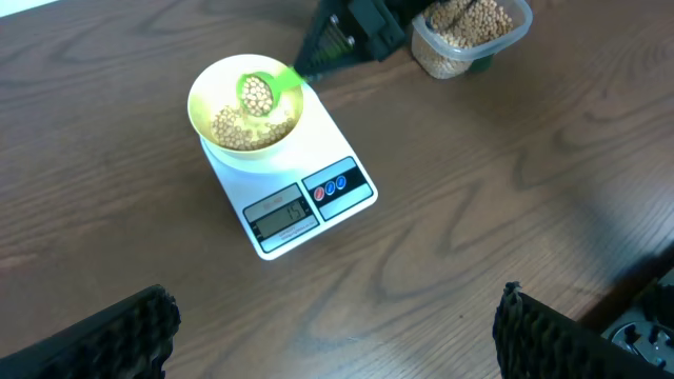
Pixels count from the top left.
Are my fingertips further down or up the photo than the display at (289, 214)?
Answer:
The fingertips are further down in the photo.
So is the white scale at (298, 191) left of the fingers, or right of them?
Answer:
Left, judging by the image.
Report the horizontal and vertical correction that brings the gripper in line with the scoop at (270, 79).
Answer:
Adjust 7 centimetres to the left and 2 centimetres up.
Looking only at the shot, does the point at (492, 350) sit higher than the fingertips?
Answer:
No.
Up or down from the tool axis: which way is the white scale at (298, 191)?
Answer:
In the gripper's frame, pointing straight at the white scale at (298, 191) requires the gripper to move down.
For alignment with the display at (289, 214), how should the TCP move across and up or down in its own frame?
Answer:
The alignment correction needed for the display at (289, 214) in the gripper's frame is 6 centimetres to the left and 12 centimetres down.
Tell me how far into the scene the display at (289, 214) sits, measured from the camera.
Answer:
About 38 centimetres from the camera.
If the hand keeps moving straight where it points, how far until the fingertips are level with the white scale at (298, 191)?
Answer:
27 centimetres.
